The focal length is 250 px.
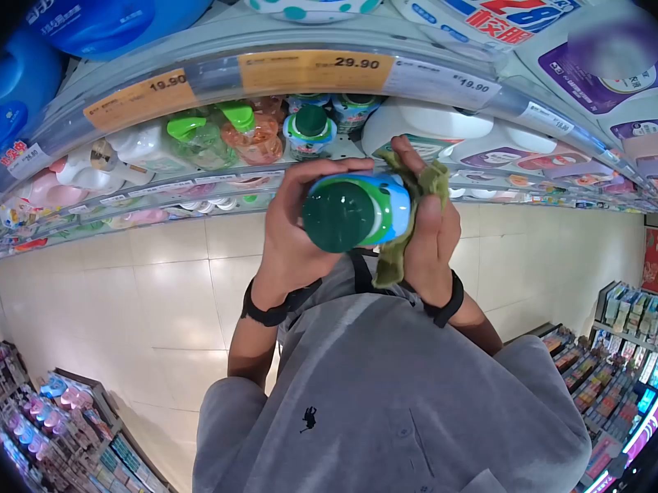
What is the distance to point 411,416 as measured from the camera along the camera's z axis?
0.188m

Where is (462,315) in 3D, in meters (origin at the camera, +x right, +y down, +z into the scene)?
(0.181, 0.093, 0.300)

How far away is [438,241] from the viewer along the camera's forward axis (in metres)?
0.207

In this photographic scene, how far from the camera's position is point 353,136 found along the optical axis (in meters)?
0.484

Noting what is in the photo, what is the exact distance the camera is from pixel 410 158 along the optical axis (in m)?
0.197

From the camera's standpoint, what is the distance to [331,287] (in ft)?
1.418

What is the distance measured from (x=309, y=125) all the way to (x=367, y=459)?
40.1 cm

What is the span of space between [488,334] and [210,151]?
20.64 inches

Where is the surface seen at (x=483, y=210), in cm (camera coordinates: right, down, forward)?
(118.5, -28.4, 167.1)

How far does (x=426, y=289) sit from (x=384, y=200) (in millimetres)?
136

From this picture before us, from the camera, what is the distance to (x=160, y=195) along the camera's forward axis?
78.2 cm

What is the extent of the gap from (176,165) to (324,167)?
1.176 ft

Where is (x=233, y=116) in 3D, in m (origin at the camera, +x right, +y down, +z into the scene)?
(-0.119, -0.163, 0.269)

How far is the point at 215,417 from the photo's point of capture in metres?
0.220

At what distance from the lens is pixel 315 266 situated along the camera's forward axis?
218 mm

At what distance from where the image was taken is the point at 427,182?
7.52 inches
